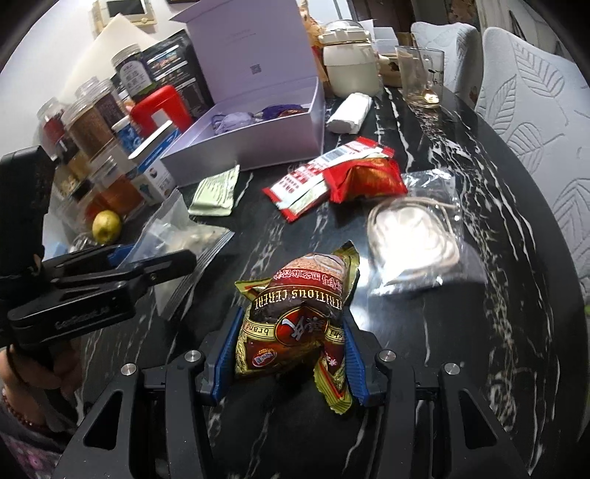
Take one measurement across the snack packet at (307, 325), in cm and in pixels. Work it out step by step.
Actual size ≈ 4.5 cm
Opposite edges: (242, 322), (343, 327)
Apparent size = sqrt((343 - 242)^2 + (327 - 322)^2) = 101 px
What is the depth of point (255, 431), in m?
0.104
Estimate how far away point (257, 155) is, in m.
0.253
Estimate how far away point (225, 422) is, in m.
0.111
